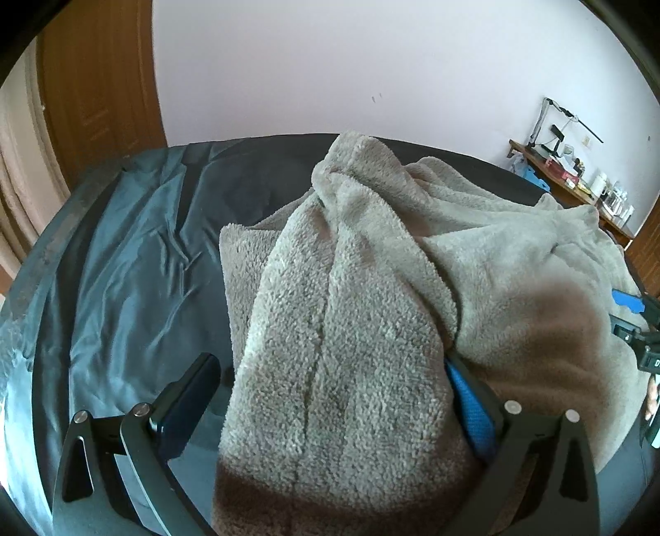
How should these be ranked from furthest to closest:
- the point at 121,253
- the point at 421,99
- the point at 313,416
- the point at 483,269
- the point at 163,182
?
the point at 421,99
the point at 163,182
the point at 121,253
the point at 483,269
the point at 313,416

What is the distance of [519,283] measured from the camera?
97 mm

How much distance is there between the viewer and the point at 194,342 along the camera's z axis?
11.9cm

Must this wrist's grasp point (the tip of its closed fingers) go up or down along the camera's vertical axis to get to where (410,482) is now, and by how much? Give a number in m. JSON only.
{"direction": "down", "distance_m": 0.025}

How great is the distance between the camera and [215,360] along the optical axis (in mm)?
98

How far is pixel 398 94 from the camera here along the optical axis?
88.9cm

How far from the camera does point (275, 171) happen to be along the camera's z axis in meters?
0.224

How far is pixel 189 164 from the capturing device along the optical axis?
0.228m

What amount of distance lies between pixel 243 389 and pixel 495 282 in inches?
4.45

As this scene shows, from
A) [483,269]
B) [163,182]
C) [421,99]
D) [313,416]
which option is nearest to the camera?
[313,416]

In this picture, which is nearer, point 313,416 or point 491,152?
point 313,416

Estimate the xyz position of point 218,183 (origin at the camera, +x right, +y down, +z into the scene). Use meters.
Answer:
(-0.104, -0.089, 0.207)

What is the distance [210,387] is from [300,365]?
48mm

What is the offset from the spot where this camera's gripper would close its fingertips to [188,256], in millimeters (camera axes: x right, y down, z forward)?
(-97, -50, 23)

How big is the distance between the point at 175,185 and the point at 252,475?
25.1 centimetres

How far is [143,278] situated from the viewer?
140mm

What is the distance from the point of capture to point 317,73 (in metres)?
0.835

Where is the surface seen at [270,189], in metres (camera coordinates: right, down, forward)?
(-0.051, -0.078, 0.208)

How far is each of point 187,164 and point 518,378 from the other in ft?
1.094

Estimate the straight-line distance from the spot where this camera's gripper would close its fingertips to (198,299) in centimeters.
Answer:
8.1

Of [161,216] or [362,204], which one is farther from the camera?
[161,216]

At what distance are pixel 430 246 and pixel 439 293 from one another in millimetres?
27

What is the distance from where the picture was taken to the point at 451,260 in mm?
106

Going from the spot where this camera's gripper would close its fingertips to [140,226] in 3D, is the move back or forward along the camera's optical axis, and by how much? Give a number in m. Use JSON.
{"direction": "forward", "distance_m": 0.042}

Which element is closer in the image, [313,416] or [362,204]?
[313,416]

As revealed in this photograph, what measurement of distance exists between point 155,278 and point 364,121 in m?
1.184

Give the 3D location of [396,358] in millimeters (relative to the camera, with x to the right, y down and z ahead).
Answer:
(22, 26, 77)
